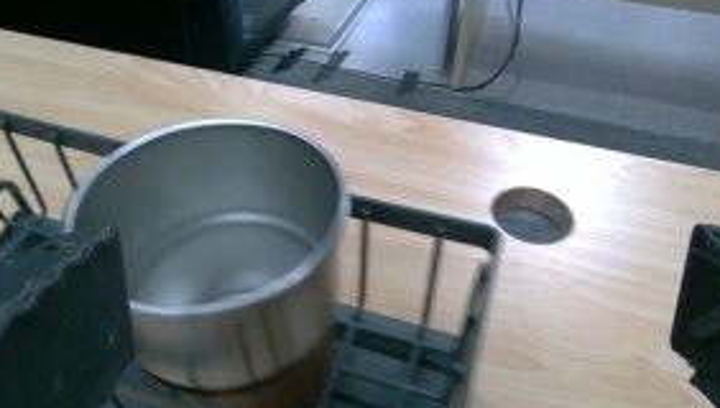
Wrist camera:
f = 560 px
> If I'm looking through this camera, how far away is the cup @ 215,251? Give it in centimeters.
About 20.2 centimeters.
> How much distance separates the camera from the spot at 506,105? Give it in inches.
About 65.8 inches.
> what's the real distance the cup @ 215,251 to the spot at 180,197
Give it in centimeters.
About 2.4 centimeters.
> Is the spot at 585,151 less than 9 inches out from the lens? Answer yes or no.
No.
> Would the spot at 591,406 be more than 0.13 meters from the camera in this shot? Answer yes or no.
Yes.
